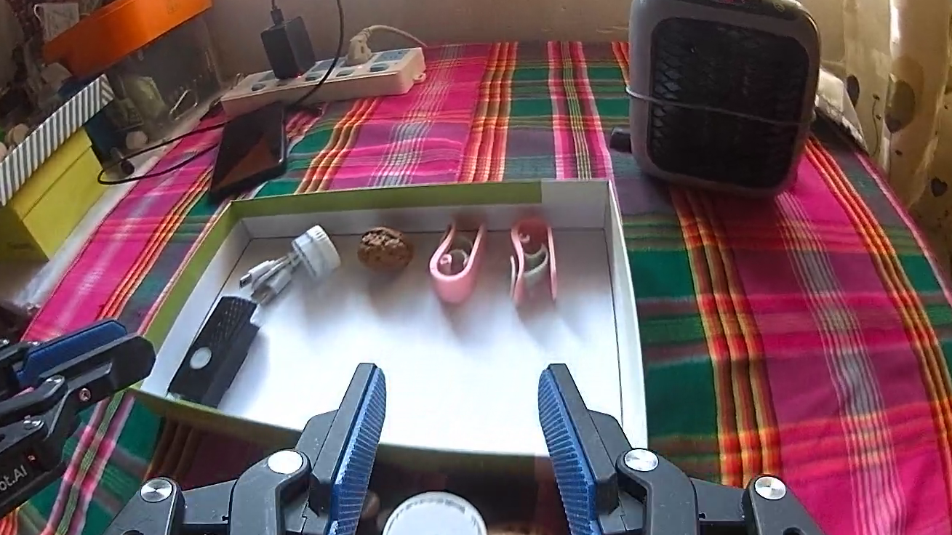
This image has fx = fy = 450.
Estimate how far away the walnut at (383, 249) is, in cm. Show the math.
Physical size: about 2.9 cm
Opposite edges: (360, 243), (412, 257)
Size in the image = sqrt((412 - 360)^2 + (257 - 243)^2) = 54 px
Distance from the camera = focal length * physical size / size in the image = 450 * 2.9 / 54 = 24.2 cm
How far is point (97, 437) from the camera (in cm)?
19.4
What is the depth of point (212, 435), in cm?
19.1
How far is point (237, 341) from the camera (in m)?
0.207
